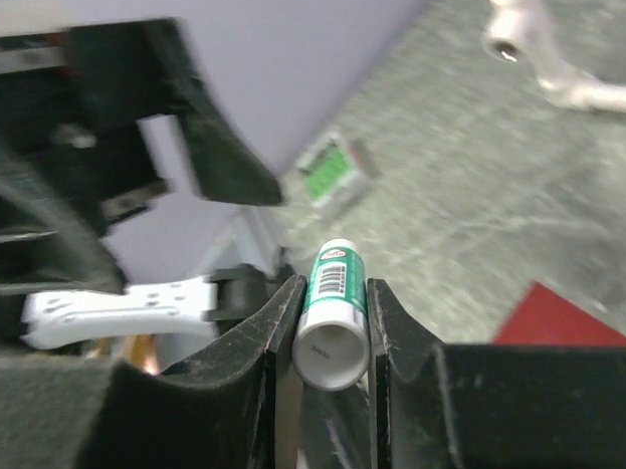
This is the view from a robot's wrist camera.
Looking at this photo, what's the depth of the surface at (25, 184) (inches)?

7.0 in

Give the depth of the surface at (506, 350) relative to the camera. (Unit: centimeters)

3.3 cm

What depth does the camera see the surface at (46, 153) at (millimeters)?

210 mm

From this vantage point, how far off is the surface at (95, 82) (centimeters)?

22.3 cm

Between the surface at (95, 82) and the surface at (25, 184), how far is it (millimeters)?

71 mm

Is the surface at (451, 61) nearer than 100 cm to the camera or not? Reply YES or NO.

YES

